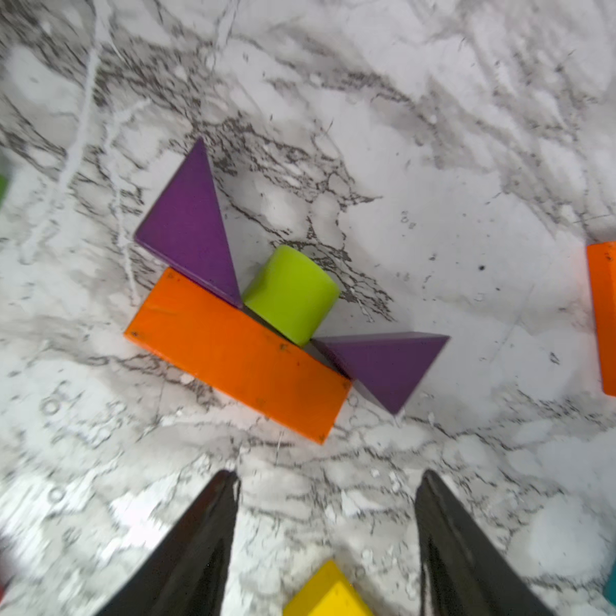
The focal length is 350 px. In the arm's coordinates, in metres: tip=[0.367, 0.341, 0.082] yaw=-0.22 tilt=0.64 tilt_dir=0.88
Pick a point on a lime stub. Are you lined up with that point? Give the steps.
Lime stub: pixel (290, 294)
Spot straight below the gripper: (285, 433)
Offset right in the image ≈ -0.004 m
Offset up in the image ≈ 0.058 m
Image right, in the arm's axes = (cos(yaw), sin(yaw)) = (cos(-0.22), sin(-0.22)) = (0.976, -0.218)
Image up, in the arm's axes = (-sin(yaw), cos(yaw)) = (0.218, 0.976)
Move = offset right × image right + offset up × image up = -0.004 × (0.976, -0.218) + 0.058 × (0.218, 0.976) = (0.009, 0.057) m
New position = tip + move = (0.367, 0.341) + (0.009, 0.057) = (0.376, 0.398) m
Distance to move = √(0.009² + 0.057²) = 0.058 m
Lined up (within 0.02 m)? 0.058 ≥ 0.02, so no
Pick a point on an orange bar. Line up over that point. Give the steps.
Orange bar: pixel (236, 354)
Spot straight below the gripper: (285, 433)
Offset right in the image ≈ -0.024 m
Offset up in the image ≈ 0.034 m
Image right, in the arm's axes = (cos(yaw), sin(yaw)) = (cos(-0.22), sin(-0.22)) = (0.976, -0.218)
Image up, in the arm's axes = (-sin(yaw), cos(yaw)) = (0.218, 0.976)
Move = offset right × image right + offset up × image up = -0.024 × (0.976, -0.218) + 0.034 × (0.218, 0.976) = (-0.016, 0.038) m
New position = tip + move = (0.367, 0.341) + (-0.016, 0.038) = (0.351, 0.379) m
Distance to move = √((-0.016)² + 0.038²) = 0.041 m
Lined up before moving (within 0.02 m)? 0.041 ≥ 0.02, so no
